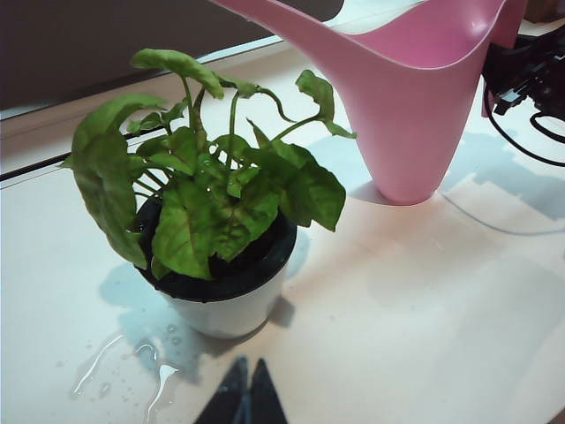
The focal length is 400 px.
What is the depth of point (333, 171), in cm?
55.0
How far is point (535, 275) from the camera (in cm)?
44.8
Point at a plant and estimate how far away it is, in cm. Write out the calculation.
Position in the image: (222, 189)
Edge pixels: (71, 150), (344, 190)
Size in the image = √((344 − 71)² + (190 − 150)²) = 276 px
True size ≈ 15.4 cm
Distance from the camera = focal length × true size ÷ size in the image = 400 × 15.4 ÷ 276 = 22.3 cm
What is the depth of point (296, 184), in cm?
24.8
